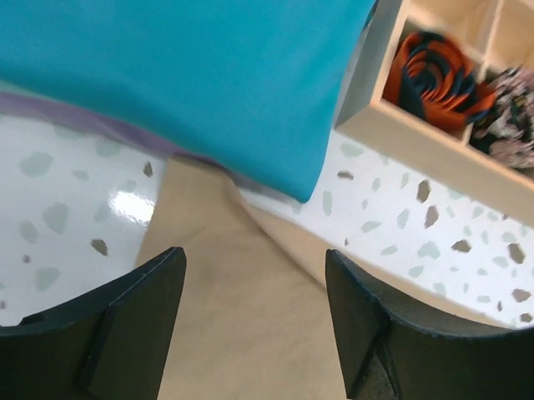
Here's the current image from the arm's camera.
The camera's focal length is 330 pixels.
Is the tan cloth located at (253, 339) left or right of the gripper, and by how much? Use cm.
0.5cm left.

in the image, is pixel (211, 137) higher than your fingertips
Yes.

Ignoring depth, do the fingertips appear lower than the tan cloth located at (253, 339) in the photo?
No.

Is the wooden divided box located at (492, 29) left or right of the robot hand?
Right.

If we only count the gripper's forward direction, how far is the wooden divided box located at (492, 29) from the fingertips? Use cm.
18.6cm.

